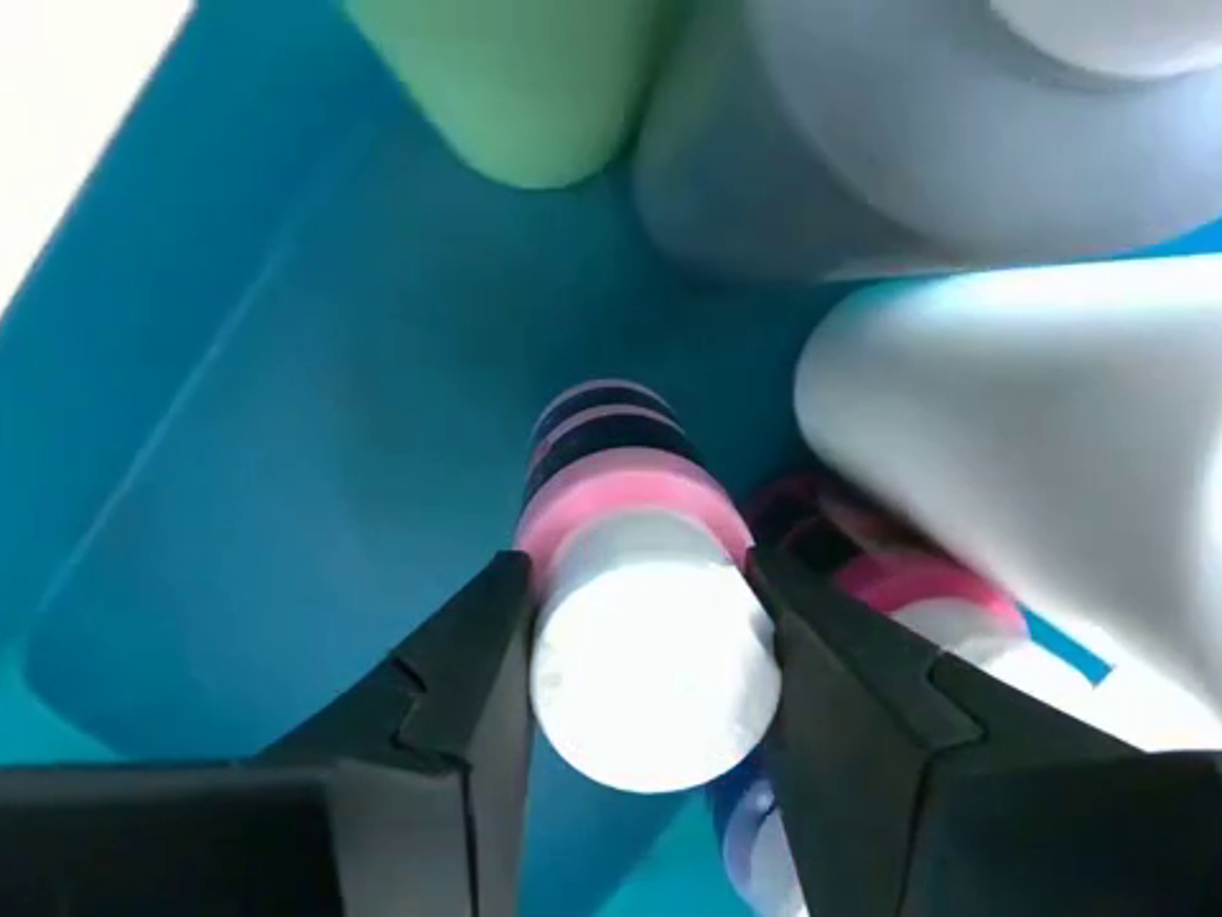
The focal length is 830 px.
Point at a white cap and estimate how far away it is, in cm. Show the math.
Pixel: (653, 648)
Edge pixels: (535, 650), (772, 650)
Span in pixels = 772 − 535 = 237 px
Real span ≈ 2.4 cm
Distance = focal length × real span / span in pixels = 830 × 2.4 / 237 = 8.4 cm
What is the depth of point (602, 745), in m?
0.085
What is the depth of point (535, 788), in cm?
21.8
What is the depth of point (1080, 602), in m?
0.089
